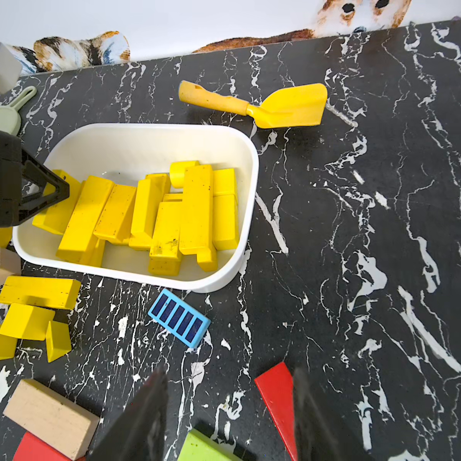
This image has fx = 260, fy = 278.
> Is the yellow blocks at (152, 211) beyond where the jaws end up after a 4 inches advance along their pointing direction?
Yep
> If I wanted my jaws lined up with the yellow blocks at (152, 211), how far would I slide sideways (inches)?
Around 3.4 inches to the left.
